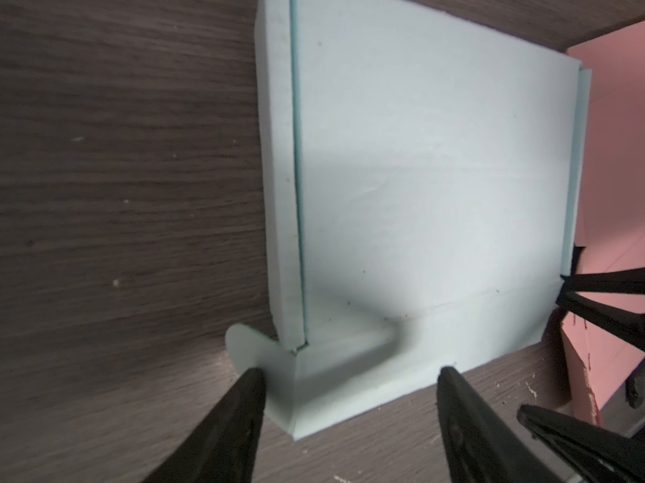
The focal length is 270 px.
> Estimate the true distance between the point at [606, 359] and the point at [446, 358]. Give it in cm.
approx. 27.1 cm
> Camera-wise, the point at [606, 359] or the point at [551, 149], which is closer?
the point at [551, 149]
> What's the camera depth reading for the point at [446, 358] (cm)?
approx. 11.4 cm
> How far does the point at [509, 111] lie from the point of view of this shot (cm)?
approx. 10.2 cm
> Okay, the point at [226, 304] versus the point at [337, 37]: which one's closer to the camera?
the point at [337, 37]
> the depth at the point at [100, 376] (cm)?
approx. 10.9 cm
> dist the point at [509, 111] to the point at [100, 376] (cm)?
approx. 18.4 cm
